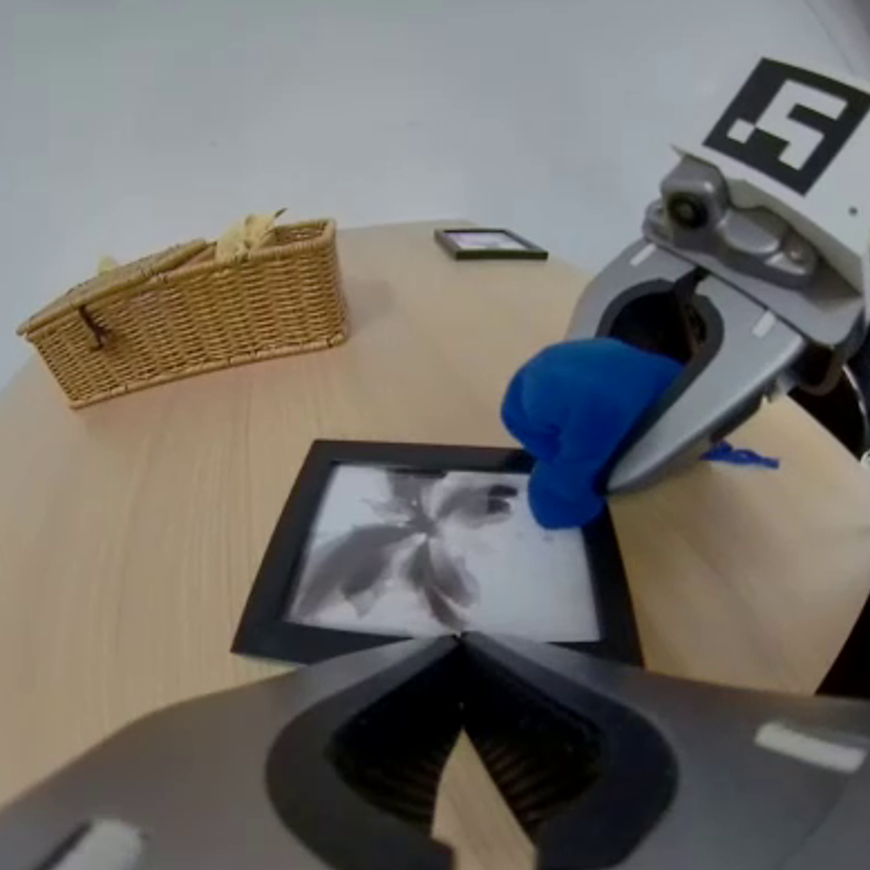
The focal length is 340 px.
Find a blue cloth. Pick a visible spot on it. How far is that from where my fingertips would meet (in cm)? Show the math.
Where the fingertips would meet: pixel (469, 632), depth ≈ 11.0 cm
Blue cloth: pixel (584, 419), depth ≈ 11.3 cm
Forward = object depth - fingertip depth = 11.3 - 11.0 = 0.3 cm
Right of the fingertips ≈ 4.1 cm
Down from the fingertips ≈ -7.4 cm
Straight-line distance = sqrt(forward^2 + right^2 + down^2) = sqrt(0.3^2 + 4.1^2 + (-7.4)^2) = 8.5 cm
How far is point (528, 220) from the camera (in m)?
0.798
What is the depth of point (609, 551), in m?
0.144
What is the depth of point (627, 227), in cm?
88.0
